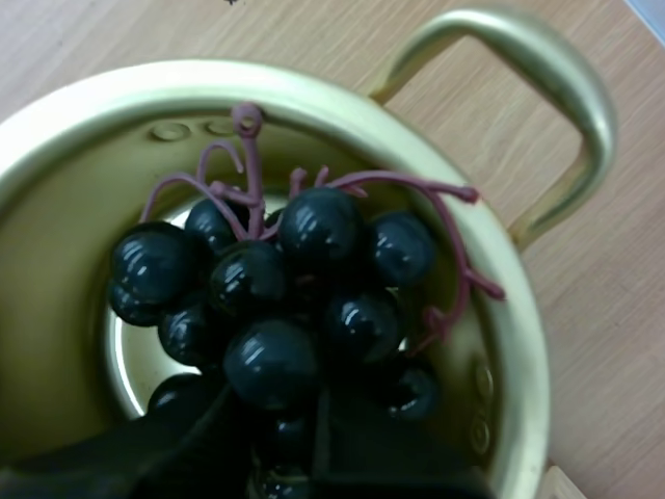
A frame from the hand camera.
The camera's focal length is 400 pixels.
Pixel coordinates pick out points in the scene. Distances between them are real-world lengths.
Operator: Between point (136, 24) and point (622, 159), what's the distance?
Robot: 20.1 centimeters
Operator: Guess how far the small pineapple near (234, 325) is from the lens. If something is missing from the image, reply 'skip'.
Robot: skip
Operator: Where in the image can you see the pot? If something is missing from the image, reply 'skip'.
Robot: (520, 344)
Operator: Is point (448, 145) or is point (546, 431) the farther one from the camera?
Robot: Point (448, 145)
